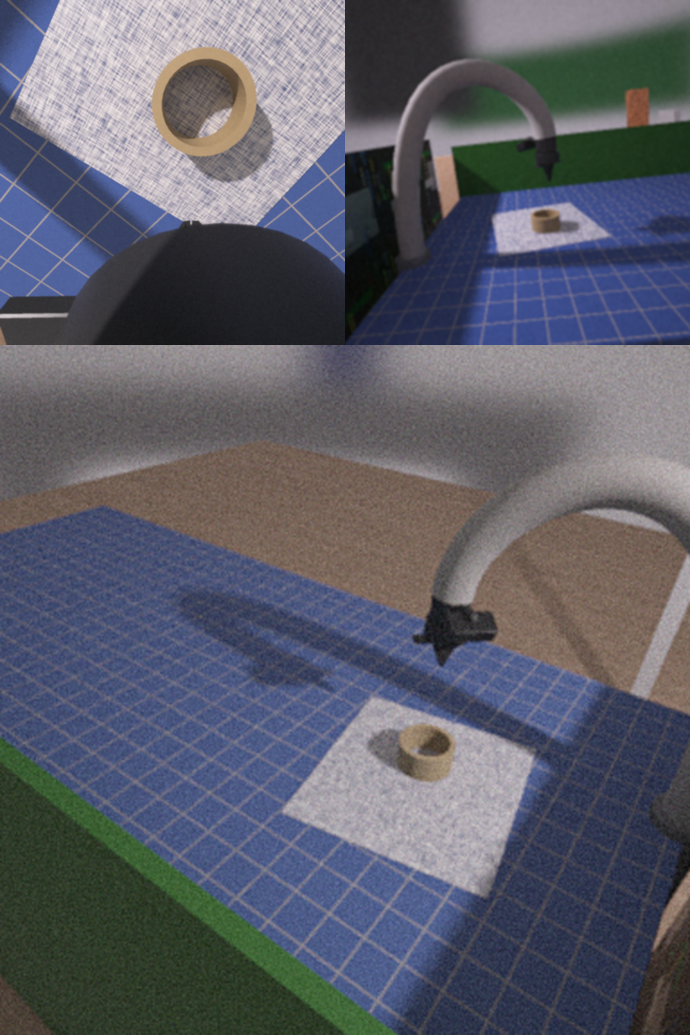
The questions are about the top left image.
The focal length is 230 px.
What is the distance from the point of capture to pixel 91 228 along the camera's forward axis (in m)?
0.302

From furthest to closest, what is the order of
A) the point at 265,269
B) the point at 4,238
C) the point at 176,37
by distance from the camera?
the point at 4,238
the point at 176,37
the point at 265,269

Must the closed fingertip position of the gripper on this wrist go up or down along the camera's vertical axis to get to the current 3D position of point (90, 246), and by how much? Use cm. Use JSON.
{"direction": "down", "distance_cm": 7.7}

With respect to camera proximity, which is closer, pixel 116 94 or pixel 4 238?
pixel 116 94

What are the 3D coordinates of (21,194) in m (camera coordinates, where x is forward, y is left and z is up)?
(0.286, 0.190, -0.028)

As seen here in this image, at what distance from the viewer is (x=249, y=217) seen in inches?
11.63

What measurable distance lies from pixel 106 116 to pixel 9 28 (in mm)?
122

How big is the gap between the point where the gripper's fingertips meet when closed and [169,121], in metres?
0.167

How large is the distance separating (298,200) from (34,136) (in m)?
0.330

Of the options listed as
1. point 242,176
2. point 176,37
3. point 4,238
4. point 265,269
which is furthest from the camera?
point 4,238

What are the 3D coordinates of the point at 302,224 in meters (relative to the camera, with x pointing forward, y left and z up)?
(0.301, -0.173, -0.069)

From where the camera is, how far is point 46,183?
28.1 cm

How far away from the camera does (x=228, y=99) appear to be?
24.6 cm

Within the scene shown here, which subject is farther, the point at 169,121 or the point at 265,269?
the point at 169,121

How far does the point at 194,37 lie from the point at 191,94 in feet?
0.174

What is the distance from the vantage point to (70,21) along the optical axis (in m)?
0.222

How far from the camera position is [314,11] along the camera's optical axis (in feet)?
0.719

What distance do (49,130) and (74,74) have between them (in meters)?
0.070

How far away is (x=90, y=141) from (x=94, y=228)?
0.387 feet

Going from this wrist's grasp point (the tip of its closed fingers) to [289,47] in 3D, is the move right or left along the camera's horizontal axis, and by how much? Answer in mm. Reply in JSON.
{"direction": "right", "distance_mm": 110}

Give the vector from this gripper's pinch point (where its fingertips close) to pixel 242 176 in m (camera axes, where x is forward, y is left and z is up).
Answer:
(0.167, -0.077, 0.021)

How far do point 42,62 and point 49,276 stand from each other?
28.4 cm

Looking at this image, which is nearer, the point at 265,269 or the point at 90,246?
the point at 265,269

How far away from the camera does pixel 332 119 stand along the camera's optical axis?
9.98 inches

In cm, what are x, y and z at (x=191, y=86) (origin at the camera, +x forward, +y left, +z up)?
(24.2, -2.0, 9.2)

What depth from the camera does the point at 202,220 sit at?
0.297 m

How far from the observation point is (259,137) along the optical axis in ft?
0.854
